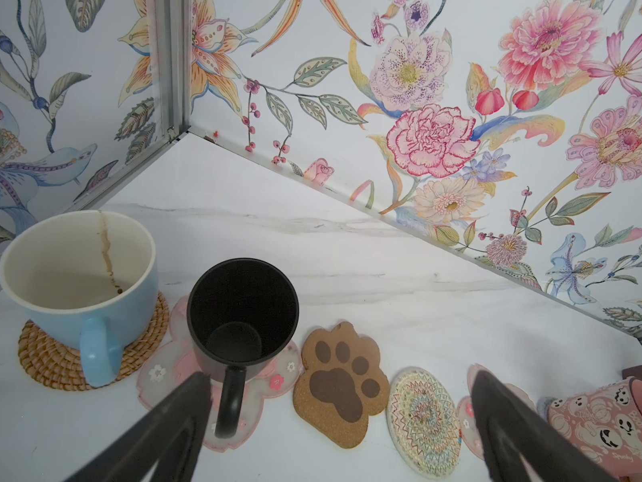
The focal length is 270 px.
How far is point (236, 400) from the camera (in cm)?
19.4
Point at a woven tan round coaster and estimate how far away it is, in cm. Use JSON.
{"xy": [49, 360], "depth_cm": 23.1}
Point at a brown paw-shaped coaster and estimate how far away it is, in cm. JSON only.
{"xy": [341, 389], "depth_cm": 31.1}
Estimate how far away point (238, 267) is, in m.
0.249
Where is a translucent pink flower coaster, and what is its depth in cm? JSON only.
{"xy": [167, 368], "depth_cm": 26.1}
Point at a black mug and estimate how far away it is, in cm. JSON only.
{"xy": [242, 303], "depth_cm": 28.3}
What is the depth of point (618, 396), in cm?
33.3
